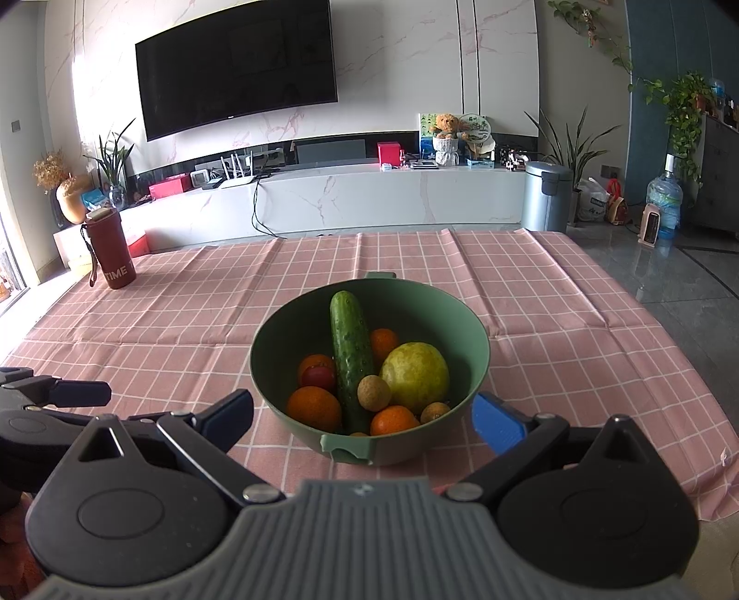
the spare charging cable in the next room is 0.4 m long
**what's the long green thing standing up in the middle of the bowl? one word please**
cucumber

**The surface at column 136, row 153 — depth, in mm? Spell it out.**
one thousand seven hundred fifty millimetres

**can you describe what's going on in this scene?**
A green bowl of fruit and a cucumber sits on a table covered with a pink checked cloth, with dark robot gripper parts in the foreground. Behind it is a living room with a big wall-mounted tv, a long white marble-look console and several plants. A dark red tumbler stands on the left side of the table.

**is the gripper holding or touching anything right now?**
It doesn't look like it's holding anything; its jaws are open.

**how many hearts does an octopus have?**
An octopus has three hearts.

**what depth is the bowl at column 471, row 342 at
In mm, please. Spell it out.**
two hundred eighty-nine millimetres

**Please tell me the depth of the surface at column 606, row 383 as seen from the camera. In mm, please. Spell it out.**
three hundred one millimetres

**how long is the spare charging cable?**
0.4 m

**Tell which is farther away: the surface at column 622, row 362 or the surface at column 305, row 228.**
the surface at column 305, row 228

